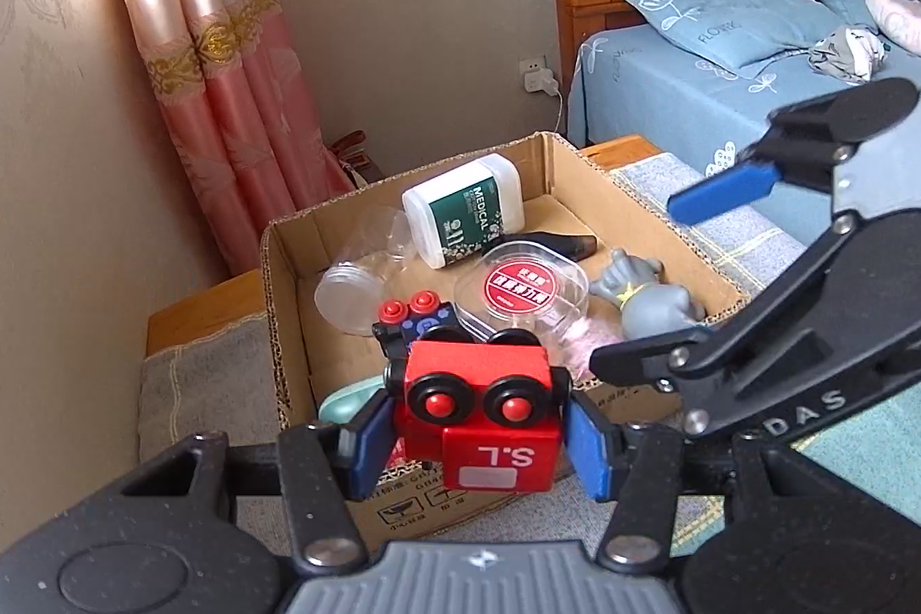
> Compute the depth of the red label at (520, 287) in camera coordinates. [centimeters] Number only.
31.6
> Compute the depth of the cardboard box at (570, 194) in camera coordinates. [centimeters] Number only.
43.6
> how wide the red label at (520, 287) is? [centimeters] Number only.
4.5
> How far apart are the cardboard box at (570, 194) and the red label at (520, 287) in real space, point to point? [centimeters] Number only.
15.3
